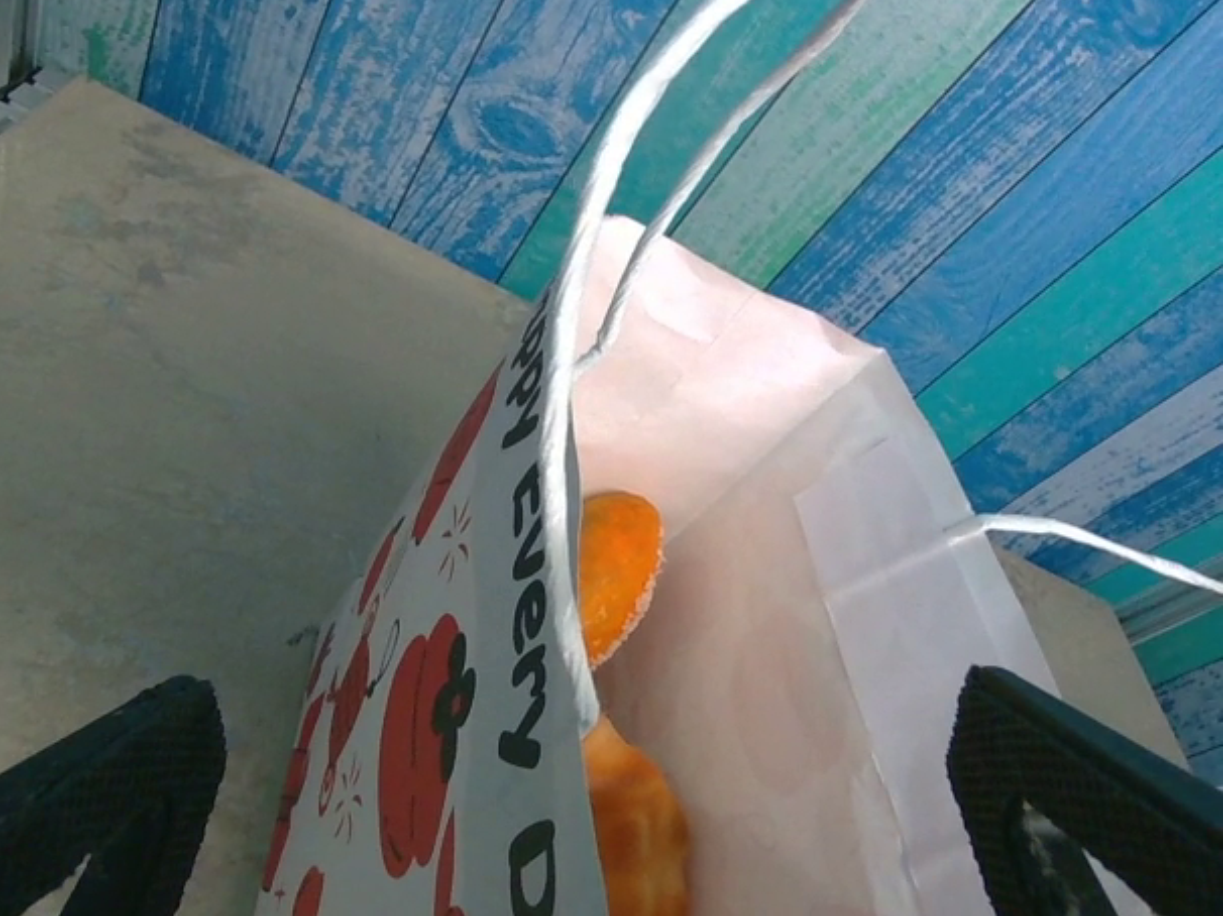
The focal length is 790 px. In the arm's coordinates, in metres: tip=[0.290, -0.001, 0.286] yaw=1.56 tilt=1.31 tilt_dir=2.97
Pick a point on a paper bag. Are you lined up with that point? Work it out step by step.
Paper bag: pixel (808, 640)
Where the gripper would land if lowered vertically: below the image
Error right in the image ~ 0.124 m
Error up in the image ~ 0.085 m
Image right, in the arm's axes = (cos(yaw), sin(yaw)) = (cos(1.56), sin(1.56)) = (0.011, 1.000)
Image up, in the arm's axes = (-sin(yaw), cos(yaw)) = (-1.000, 0.011)
Move = error right * image right + error up * image up = 0.124 * (0.011, 1.000) + 0.085 * (-1.000, 0.011) = (-0.084, 0.125) m
Goal = tip + move = (0.290, -0.001) + (-0.084, 0.125) = (0.206, 0.124) m
Length of the move = sqrt((-0.084)**2 + 0.125**2) = 0.151 m
Lined up (within 0.02 m)? 0.151 >= 0.02, so no
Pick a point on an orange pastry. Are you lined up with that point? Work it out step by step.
Orange pastry: pixel (620, 559)
Where the gripper would land if lowered vertically: below the image
Error right in the image ~ 0.087 m
Error up in the image ~ 0.132 m
Image right, in the arm's axes = (cos(yaw), sin(yaw)) = (cos(1.56), sin(1.56)) = (0.011, 1.000)
Image up, in the arm's axes = (-sin(yaw), cos(yaw)) = (-1.000, 0.011)
Move = error right * image right + error up * image up = 0.087 * (0.011, 1.000) + 0.132 * (-1.000, 0.011) = (-0.131, 0.088) m
Goal = tip + move = (0.290, -0.001) + (-0.131, 0.088) = (0.159, 0.087) m
Length of the move = sqrt((-0.131)**2 + 0.088**2) = 0.158 m
Lined up (within 0.02 m)? 0.158 >= 0.02, so no
